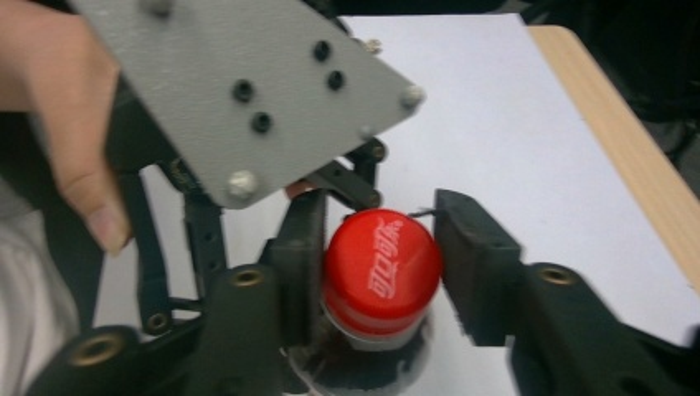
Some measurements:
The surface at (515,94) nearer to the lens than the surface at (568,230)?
no
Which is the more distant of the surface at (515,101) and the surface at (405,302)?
My answer is the surface at (515,101).
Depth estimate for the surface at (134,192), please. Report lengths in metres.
I'd say 0.15m.
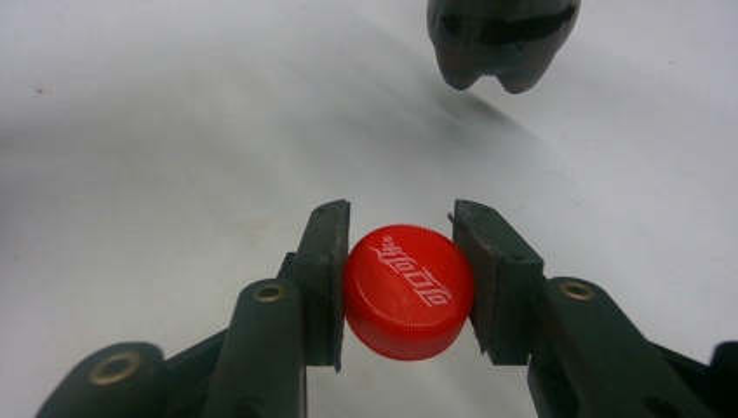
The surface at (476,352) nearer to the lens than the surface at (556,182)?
yes
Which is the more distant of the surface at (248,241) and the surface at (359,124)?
My answer is the surface at (359,124).
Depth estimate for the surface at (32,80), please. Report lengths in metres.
I'd say 0.26m.
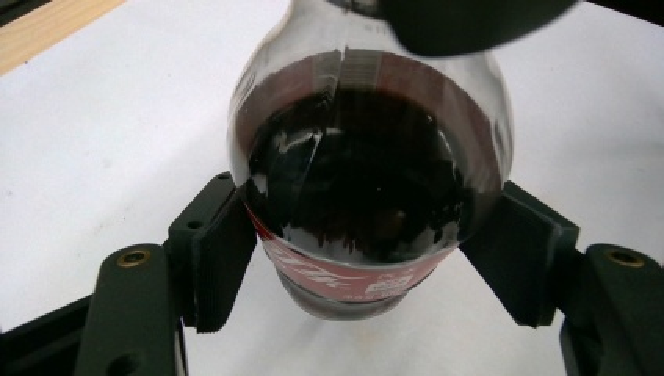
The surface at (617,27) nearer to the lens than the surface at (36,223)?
no
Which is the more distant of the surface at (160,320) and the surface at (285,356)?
My answer is the surface at (285,356).
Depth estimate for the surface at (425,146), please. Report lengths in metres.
I'd say 0.07m.
